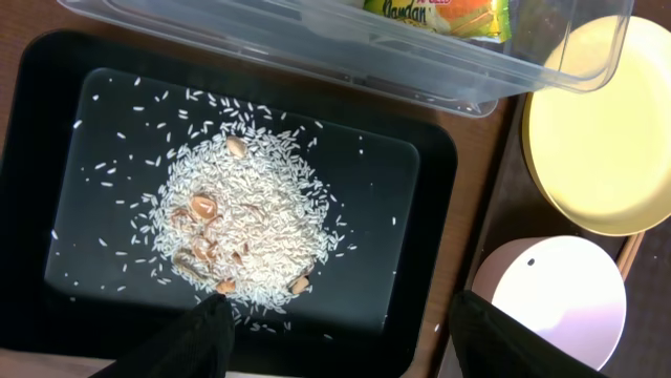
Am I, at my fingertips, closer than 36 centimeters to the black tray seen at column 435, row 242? Yes.
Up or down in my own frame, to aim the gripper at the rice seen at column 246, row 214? Down.
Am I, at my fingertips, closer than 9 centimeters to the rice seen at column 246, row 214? No.
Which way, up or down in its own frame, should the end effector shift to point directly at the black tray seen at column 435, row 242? Down.
